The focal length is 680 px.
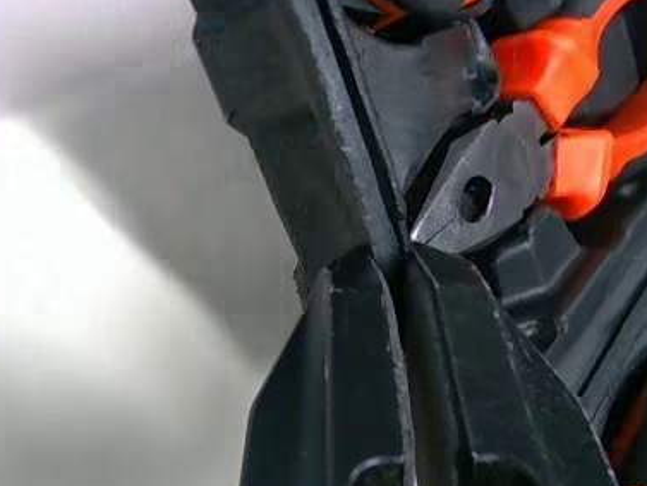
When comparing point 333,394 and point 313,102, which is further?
point 313,102

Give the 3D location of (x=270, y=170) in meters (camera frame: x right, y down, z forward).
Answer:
(-0.008, -0.011, 0.101)

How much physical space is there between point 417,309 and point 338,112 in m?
0.027

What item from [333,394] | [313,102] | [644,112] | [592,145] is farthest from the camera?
[644,112]

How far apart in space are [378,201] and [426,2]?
0.111ft

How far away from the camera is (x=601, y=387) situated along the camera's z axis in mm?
127

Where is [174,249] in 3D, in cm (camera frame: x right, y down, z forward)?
(-3.3, 0.1, 15.3)

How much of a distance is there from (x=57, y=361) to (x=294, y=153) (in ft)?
0.215

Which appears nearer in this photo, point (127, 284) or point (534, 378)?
point (534, 378)

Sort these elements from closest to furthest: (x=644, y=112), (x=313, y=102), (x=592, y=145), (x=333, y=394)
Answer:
(x=333, y=394) < (x=313, y=102) < (x=592, y=145) < (x=644, y=112)

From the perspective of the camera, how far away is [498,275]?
11.9cm

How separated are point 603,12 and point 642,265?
55 millimetres

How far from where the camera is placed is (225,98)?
3.90 inches

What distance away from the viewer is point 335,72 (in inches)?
3.42

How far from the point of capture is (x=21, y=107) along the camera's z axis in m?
0.168

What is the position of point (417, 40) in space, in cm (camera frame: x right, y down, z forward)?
(1.5, -3.3, 10.8)

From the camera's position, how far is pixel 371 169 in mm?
91

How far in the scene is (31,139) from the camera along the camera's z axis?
162 mm

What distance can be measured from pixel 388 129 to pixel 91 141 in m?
0.093

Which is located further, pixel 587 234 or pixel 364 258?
pixel 587 234

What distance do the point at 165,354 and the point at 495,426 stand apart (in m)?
0.087

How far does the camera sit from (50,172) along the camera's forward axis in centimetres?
15.7

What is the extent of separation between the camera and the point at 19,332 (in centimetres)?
12.9
